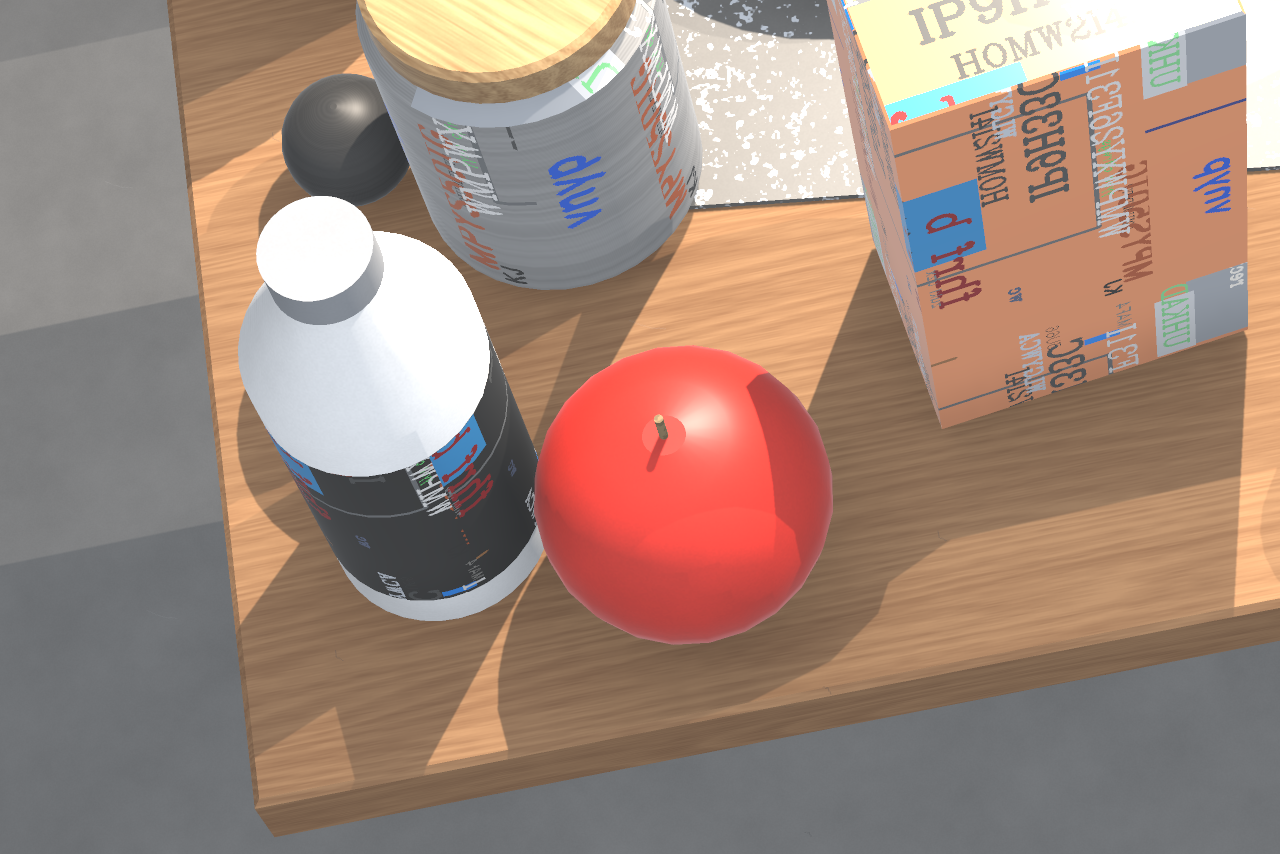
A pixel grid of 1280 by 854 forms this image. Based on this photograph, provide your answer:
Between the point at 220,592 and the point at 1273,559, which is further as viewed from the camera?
the point at 220,592

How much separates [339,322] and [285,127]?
18.1 cm

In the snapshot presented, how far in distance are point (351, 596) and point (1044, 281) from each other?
0.728 ft

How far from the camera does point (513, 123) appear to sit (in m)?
1.017

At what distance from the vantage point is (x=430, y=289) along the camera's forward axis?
96.8 cm

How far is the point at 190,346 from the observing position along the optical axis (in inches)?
76.47

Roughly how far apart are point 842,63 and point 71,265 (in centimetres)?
103.8

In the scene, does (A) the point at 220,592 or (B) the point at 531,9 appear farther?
(A) the point at 220,592

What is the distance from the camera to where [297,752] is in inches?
41.71

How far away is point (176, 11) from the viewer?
3.856 ft

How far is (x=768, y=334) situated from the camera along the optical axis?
1095mm

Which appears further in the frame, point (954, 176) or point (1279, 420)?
point (1279, 420)

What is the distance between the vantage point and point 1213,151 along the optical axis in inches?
38.33

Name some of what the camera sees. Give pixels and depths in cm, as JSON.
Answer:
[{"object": "box", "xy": [1050, 183], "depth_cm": 96.4}]

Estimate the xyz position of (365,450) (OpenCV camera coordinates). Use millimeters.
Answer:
(-71, 6, 969)

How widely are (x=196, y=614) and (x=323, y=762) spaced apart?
0.829 m

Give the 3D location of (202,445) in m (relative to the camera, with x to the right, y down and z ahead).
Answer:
(-0.224, 0.009, 1.916)

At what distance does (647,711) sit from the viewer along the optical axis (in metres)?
1.049
